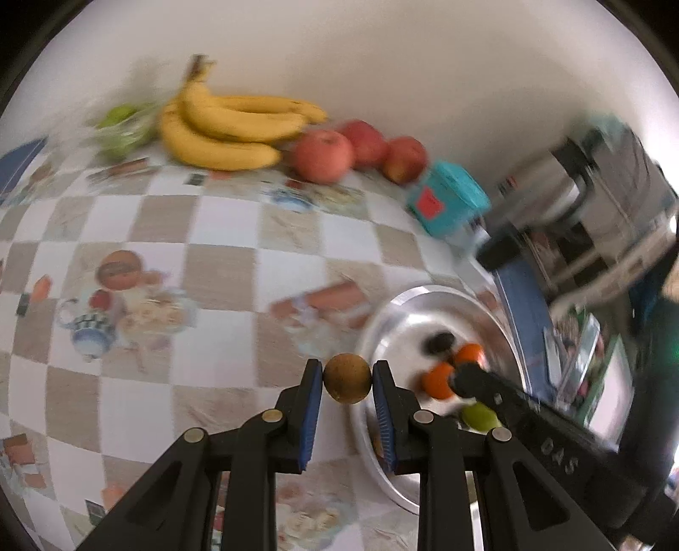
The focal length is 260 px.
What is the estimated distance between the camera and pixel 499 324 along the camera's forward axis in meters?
0.27

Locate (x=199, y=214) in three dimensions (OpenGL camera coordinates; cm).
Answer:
(-14.1, 8.2, -21.7)

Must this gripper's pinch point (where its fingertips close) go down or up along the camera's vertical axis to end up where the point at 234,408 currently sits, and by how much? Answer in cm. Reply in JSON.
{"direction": "down", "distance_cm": 4.5}

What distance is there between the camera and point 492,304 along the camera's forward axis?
0.34 metres

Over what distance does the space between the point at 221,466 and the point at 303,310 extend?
0.543ft

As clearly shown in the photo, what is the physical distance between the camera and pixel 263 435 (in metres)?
0.07

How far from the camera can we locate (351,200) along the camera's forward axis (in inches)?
12.22

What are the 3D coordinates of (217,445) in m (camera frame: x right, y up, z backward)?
(-0.039, -0.045, -0.064)

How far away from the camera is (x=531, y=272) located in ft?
1.53

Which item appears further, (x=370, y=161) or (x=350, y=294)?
(x=370, y=161)

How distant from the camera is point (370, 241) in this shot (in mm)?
288

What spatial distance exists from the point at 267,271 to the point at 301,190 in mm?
121

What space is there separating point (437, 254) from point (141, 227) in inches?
13.78

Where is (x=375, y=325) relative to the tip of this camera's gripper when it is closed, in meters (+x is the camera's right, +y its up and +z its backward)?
(0.025, 0.013, -0.074)

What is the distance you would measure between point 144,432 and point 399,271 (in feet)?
0.95

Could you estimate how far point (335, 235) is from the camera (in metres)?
0.27

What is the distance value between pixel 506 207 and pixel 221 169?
1.496ft

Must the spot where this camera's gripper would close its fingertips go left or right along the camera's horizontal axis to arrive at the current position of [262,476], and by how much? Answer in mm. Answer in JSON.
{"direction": "left", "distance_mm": 19}

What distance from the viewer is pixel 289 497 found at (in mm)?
147

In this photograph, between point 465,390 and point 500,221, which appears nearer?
point 465,390

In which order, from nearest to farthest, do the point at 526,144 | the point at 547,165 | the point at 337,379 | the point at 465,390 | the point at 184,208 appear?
the point at 337,379 < the point at 465,390 < the point at 184,208 < the point at 547,165 < the point at 526,144

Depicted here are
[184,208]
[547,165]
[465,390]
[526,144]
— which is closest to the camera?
[465,390]

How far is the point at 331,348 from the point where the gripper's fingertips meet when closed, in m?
0.09

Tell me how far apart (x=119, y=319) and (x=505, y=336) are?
0.40 m

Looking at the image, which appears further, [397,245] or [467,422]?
[397,245]

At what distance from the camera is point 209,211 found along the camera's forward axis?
0.22 metres

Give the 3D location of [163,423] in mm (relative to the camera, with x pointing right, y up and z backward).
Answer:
(-129, -89, -137)
